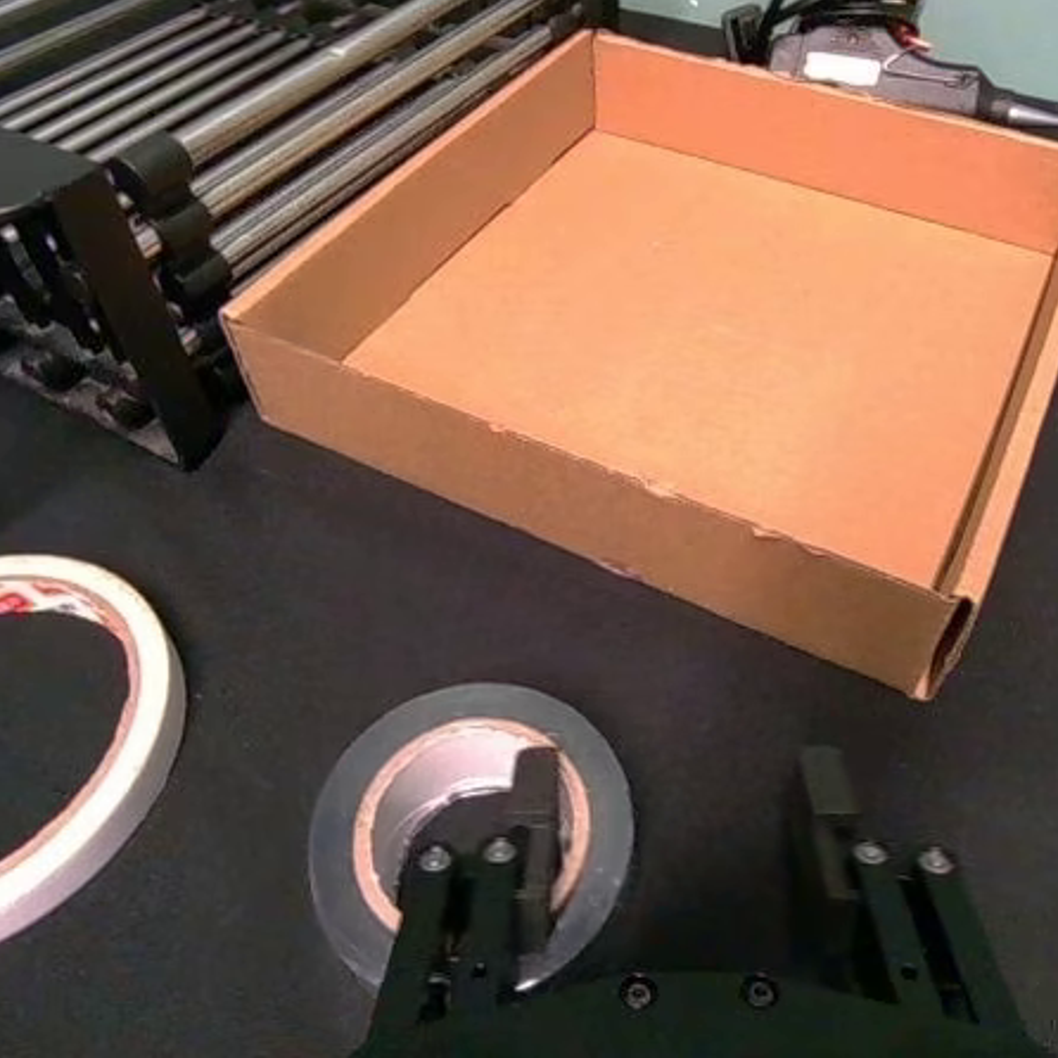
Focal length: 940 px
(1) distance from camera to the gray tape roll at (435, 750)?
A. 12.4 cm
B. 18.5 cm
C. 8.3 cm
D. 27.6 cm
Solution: B. 18.5 cm
